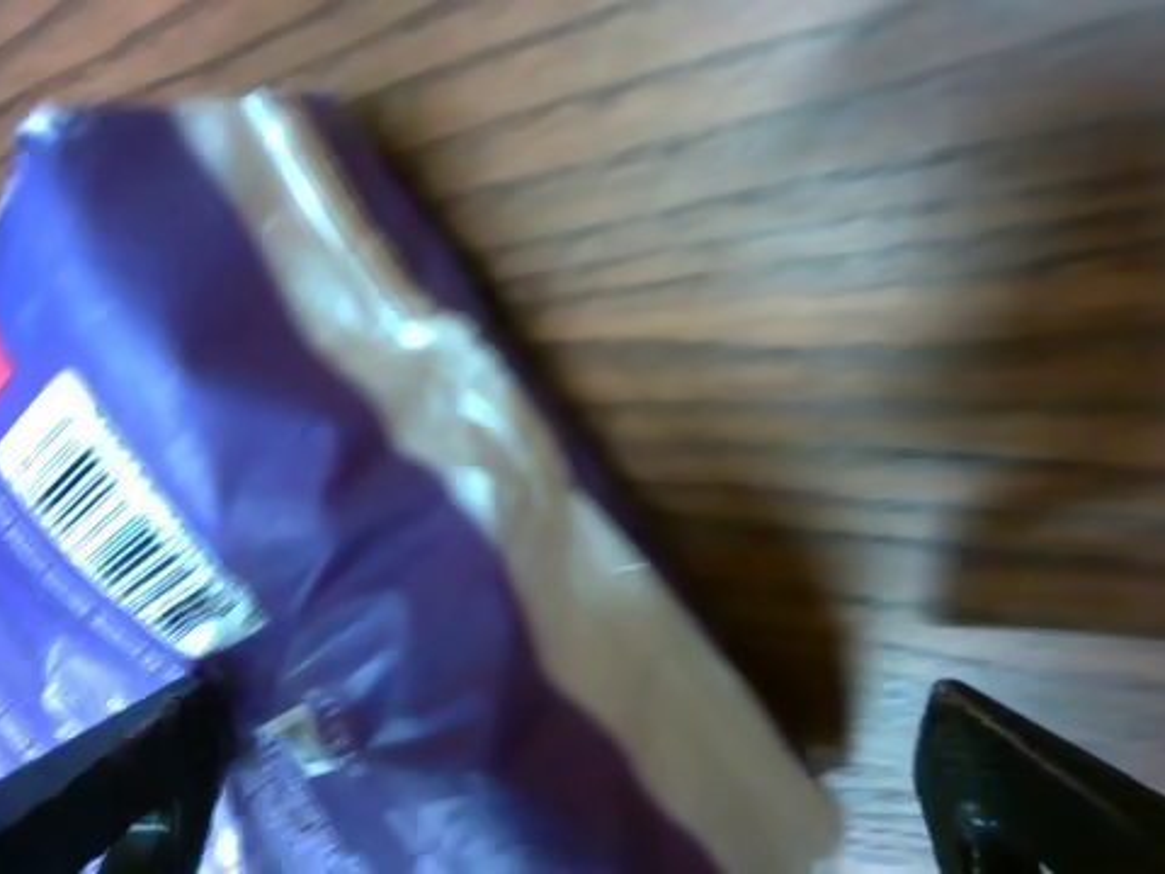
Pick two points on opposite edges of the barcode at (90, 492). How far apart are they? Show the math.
True size ≈ 3.4 cm
Opposite edges: (27, 409), (207, 647)
Apparent size = √((207 - 27)² + (647 - 409)²) = 298 px
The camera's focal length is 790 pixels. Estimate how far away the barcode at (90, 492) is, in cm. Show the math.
Distance from the camera = focal length · true size / apparent size = 790 · 3.4 / 298 = 9.0 cm
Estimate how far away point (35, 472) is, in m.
0.092
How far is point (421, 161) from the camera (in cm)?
11.6
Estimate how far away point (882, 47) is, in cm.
8.8
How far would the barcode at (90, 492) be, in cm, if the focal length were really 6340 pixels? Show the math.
Distance from the camera = focal length · true size / apparent size = 6340 · 3.4 / 298 = 72.3 cm
